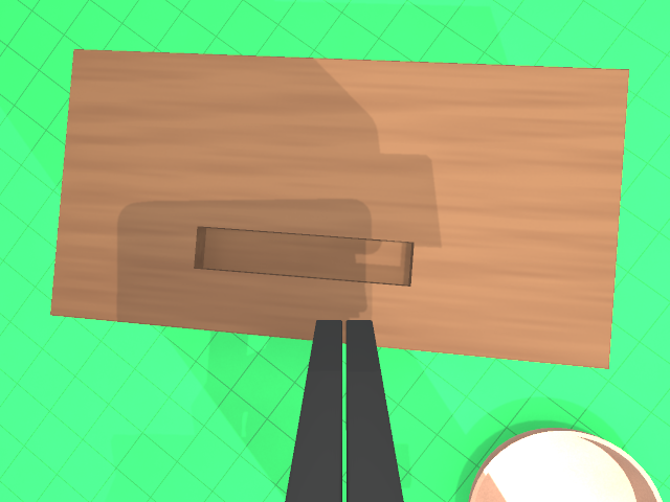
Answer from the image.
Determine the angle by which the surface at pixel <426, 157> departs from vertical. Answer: ~90°.
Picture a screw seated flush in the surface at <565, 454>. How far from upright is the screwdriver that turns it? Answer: ~0°.
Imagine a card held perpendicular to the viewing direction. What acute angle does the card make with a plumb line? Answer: ~85°.
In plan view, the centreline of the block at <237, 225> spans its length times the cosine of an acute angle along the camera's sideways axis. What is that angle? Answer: ~4°.
